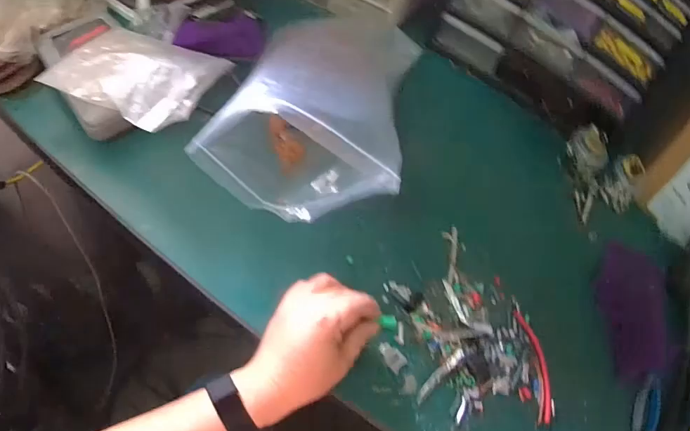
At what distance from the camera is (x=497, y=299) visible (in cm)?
46.5

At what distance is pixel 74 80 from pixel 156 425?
0.39 meters

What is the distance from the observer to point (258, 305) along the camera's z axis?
1.344ft

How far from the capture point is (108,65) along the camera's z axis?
1.347ft

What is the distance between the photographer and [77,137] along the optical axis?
0.43 metres

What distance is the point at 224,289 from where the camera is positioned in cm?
41.1

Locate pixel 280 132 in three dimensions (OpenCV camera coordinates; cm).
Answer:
(-7.4, -9.6, 49.3)

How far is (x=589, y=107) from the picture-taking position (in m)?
0.63

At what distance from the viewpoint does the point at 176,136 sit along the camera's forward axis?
444 mm

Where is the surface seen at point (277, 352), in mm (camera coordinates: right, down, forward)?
(-49, 106, 321)

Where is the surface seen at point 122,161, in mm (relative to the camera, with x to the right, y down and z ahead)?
(-245, -61, 431)

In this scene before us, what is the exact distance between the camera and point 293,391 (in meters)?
0.31

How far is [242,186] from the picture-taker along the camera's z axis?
1.360 ft

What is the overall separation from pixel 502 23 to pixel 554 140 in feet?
0.67
